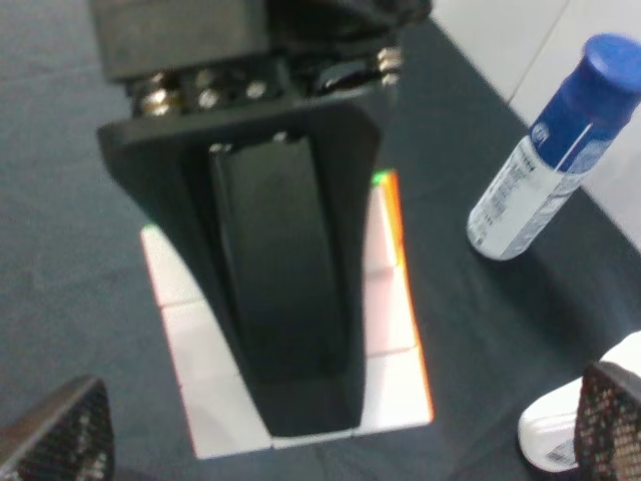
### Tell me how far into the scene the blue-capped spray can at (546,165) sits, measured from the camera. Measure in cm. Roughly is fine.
About 37 centimeters.

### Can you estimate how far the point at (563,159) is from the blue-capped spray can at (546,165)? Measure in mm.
About 11 millimeters.

